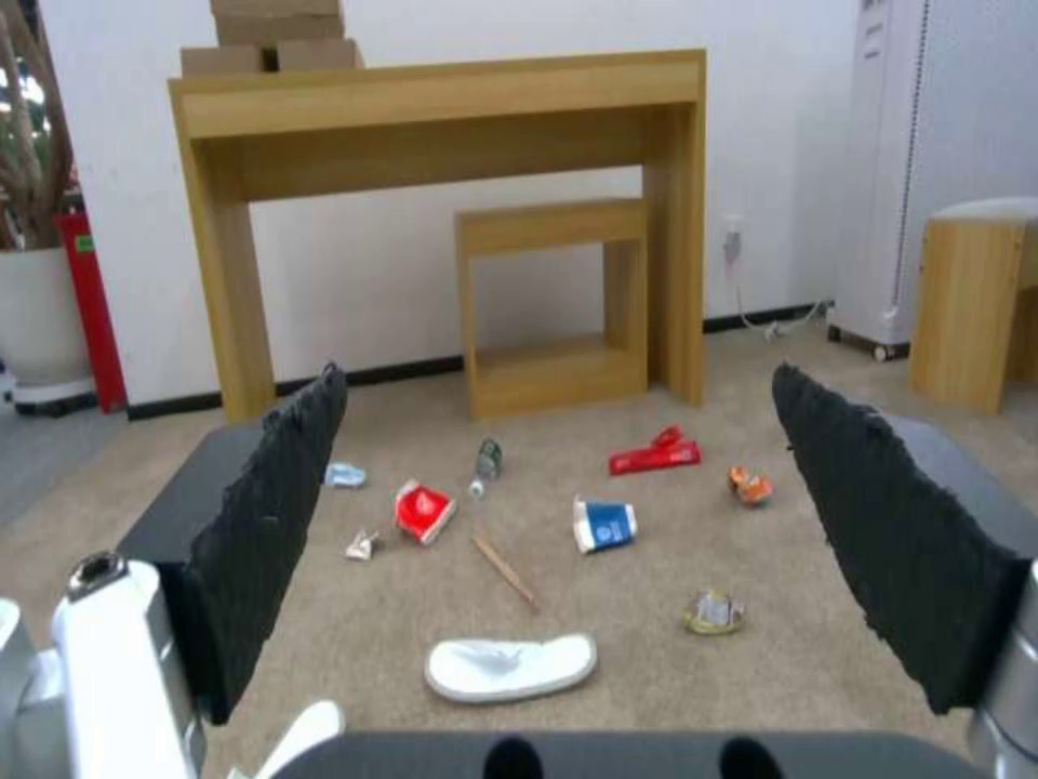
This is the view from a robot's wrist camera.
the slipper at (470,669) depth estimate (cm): 77.6
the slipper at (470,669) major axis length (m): 0.252
